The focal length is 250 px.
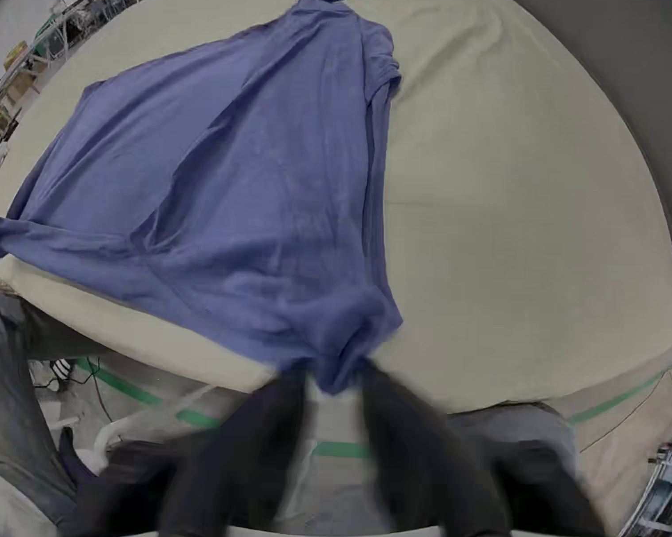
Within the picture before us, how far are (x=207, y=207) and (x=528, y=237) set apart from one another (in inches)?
10.62

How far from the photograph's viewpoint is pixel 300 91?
210 mm

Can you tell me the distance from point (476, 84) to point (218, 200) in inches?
11.92

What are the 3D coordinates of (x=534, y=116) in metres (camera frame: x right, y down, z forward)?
(0.242, -0.181, 0.205)

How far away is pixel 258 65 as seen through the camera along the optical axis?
0.697 feet

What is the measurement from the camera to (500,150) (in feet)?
0.653

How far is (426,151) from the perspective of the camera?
0.198 metres

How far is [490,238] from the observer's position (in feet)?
0.650

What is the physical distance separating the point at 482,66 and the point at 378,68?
0.160 metres

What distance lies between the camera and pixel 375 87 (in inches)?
8.05

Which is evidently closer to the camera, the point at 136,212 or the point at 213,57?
the point at 136,212

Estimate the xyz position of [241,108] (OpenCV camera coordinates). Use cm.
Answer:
(-9.3, -15.6, 20.5)

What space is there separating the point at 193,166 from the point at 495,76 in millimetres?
364

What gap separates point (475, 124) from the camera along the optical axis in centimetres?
20.0

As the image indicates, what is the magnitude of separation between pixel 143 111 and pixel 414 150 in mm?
310

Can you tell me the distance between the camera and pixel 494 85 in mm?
215

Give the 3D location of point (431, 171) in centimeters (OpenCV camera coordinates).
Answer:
(8.2, -8.2, 19.6)

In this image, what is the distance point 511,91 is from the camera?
214 millimetres

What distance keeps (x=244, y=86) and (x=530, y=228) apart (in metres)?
0.318
